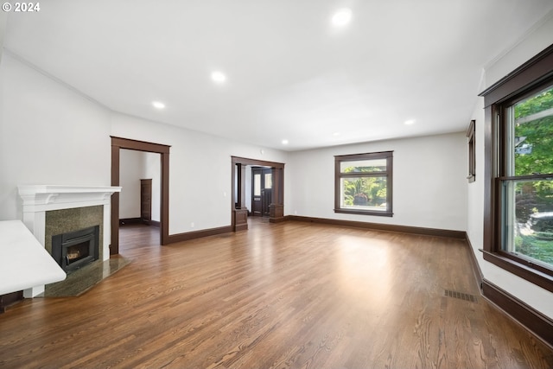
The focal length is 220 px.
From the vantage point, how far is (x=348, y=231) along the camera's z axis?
650 cm

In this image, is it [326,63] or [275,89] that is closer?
[326,63]

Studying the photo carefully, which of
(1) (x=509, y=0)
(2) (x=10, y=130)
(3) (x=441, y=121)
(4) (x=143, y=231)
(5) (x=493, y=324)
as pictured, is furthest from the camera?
(4) (x=143, y=231)

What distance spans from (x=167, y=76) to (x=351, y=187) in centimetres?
617

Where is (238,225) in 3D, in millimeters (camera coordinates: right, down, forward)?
(-1131, 1222, 6512)

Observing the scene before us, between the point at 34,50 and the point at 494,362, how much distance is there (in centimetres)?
504

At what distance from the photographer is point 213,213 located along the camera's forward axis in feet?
19.2

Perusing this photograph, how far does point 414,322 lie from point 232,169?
17.5 ft

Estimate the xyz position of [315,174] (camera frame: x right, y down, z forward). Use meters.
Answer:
(1.44, -0.35, 7.95)

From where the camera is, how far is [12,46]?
223 cm

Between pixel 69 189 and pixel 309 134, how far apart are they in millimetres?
4778

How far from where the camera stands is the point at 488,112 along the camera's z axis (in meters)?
2.50

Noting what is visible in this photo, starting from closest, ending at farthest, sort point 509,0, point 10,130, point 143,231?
point 509,0 < point 10,130 < point 143,231

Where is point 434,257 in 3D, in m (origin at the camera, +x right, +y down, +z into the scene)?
(2.95, 1.36, 4.05)

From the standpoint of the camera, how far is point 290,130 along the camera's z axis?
17.4 ft

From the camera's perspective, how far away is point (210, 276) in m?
3.14

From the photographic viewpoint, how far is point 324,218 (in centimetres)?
770

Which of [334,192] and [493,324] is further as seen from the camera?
[334,192]

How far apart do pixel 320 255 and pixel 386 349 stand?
8.00ft

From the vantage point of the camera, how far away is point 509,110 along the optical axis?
2.35m

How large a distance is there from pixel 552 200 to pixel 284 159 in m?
6.88

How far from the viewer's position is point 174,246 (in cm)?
468

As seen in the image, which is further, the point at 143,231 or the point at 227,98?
the point at 143,231
